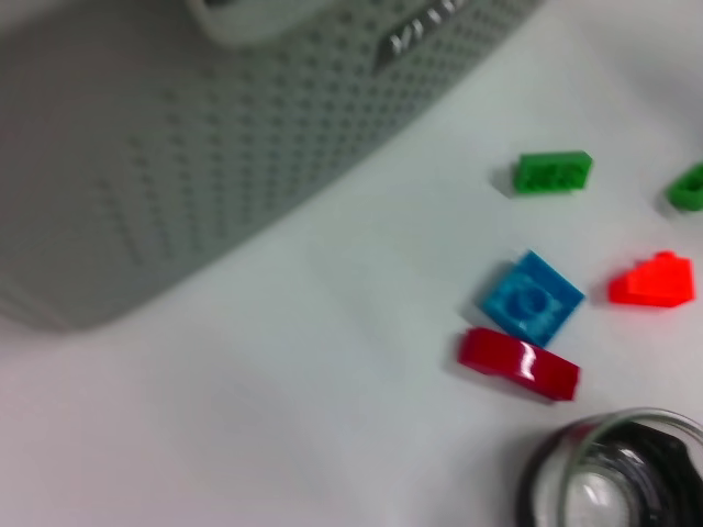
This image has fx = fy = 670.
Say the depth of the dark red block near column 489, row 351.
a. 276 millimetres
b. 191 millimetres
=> a. 276 millimetres
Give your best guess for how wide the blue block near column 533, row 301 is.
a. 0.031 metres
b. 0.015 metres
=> a. 0.031 metres
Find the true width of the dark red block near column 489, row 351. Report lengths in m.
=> 0.016 metres
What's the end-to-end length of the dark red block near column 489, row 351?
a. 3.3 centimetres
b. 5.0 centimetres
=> b. 5.0 centimetres
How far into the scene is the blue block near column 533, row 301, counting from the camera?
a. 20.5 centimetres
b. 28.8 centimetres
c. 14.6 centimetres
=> b. 28.8 centimetres
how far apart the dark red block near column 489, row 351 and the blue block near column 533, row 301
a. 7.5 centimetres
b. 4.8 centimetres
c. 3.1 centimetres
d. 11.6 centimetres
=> c. 3.1 centimetres
